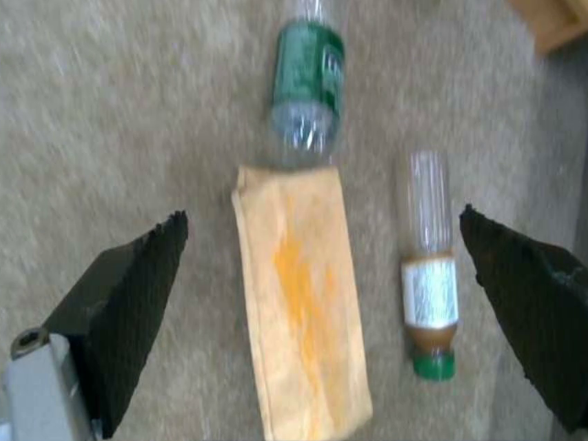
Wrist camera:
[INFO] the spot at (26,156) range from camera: 22.7 cm.
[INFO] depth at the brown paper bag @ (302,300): 22.5 cm.
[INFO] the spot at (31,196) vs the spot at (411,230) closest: The spot at (31,196).
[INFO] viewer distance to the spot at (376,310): 34.1 cm.
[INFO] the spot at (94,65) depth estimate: 24.6 cm.
